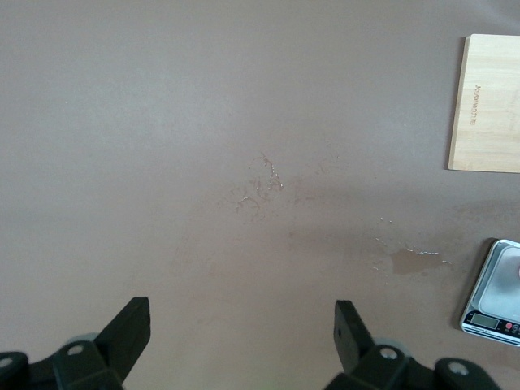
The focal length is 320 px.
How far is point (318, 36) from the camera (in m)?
0.560
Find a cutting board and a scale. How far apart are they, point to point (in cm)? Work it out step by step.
Cutting board: at (486, 123), depth ~ 57.5 cm
Scale: at (491, 313), depth ~ 61.0 cm
Offset in the image plane ~ 36.4 cm
Depth offset = 61.0 - 57.5 = 3.5 cm
Total distance = sqrt(offset in the image plane**2 + depth offset**2) = sqrt(36.4**2 + 3.5**2) = 36.6 cm
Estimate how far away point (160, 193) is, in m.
0.602
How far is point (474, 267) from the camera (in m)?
0.633
